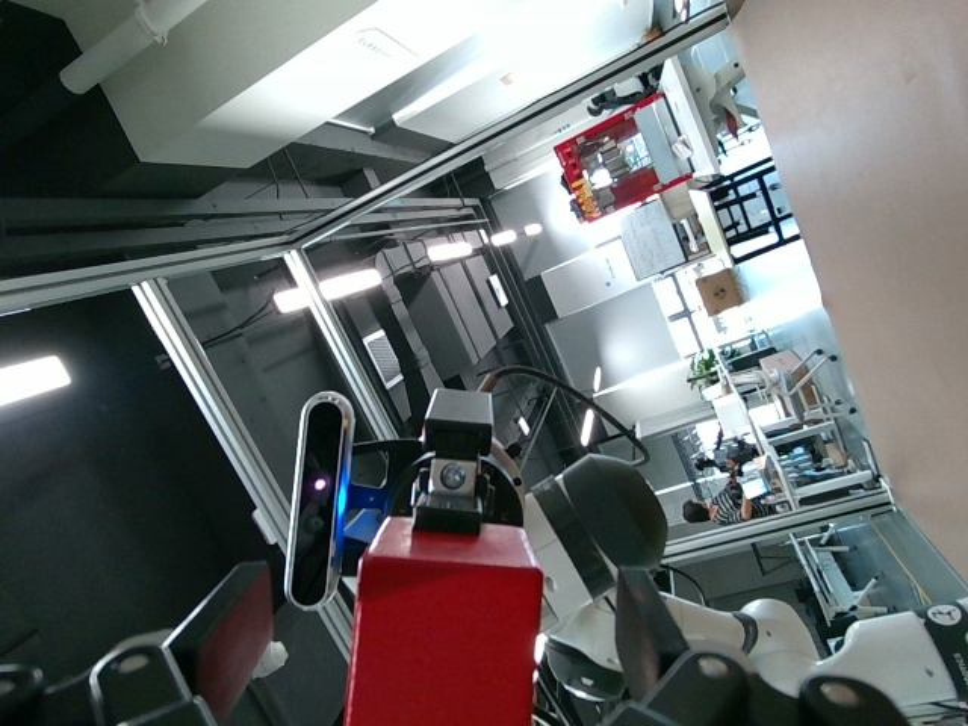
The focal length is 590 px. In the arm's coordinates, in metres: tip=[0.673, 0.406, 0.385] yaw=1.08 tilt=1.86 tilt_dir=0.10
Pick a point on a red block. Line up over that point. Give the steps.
Red block: pixel (448, 636)
Going straight down, the gripper lands at: (475, 571)
Error right in the image ≈ 0.005 m, ignoring height (the point only appears left of the landing spot because of the viewpoint)
Error up in the image ≈ 0.014 m, ignoring height (the point only appears below the landing spot because of the viewpoint)
Image right, in the arm's axes = (cos(yaw), sin(yaw)) = (cos(1.08), sin(1.08)) = (0.471, 0.882)
Image up, in the arm's axes = (-sin(yaw), cos(yaw)) = (-0.882, 0.471)
Move = error right × image right + error up × image up = 0.005 × (0.471, 0.882) + 0.014 × (-0.882, 0.471) = (-0.010, 0.011) m
Goal = tip + move = (0.673, 0.406) + (-0.010, 0.011) = (0.663, 0.417) m
Distance to move = √((-0.010)² + 0.011²) = 0.015 m
Already lined up (within 0.02 m)? 0.015 < 0.02, so yes
